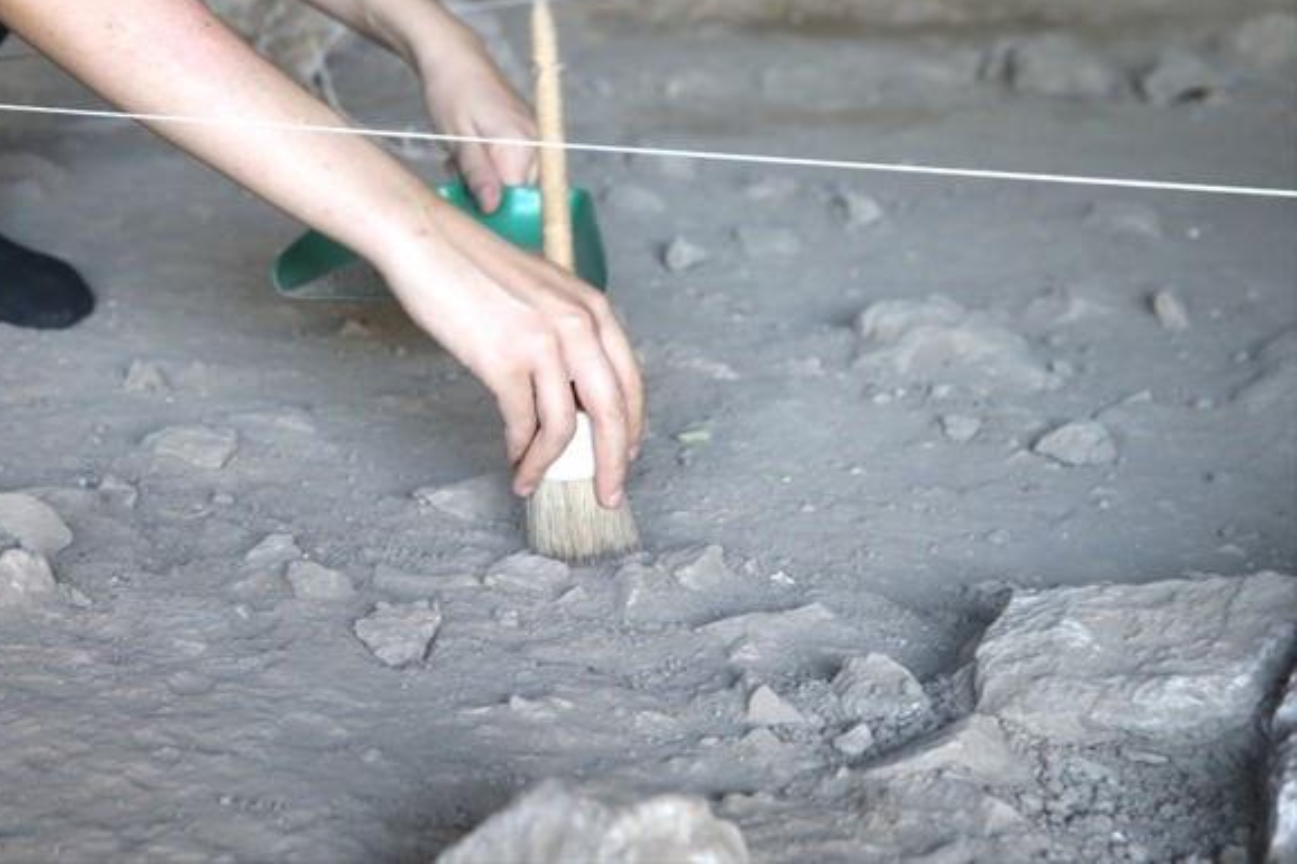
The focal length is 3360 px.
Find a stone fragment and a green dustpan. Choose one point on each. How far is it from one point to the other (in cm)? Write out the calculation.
Stone fragment: at (948, 346), depth ≈ 219.1 cm
Green dustpan: at (508, 223), depth ≈ 217.1 cm
Gap in the image plane ≈ 29.8 cm
Depth gap = 219.1 - 217.1 = 2.0 cm
Straight-line distance = √(gap in the image plane² + depth gap²) = √(29.8² + 2.0²) = 29.9 cm
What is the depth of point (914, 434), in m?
2.08
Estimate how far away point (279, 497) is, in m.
1.98
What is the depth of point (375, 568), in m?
1.89
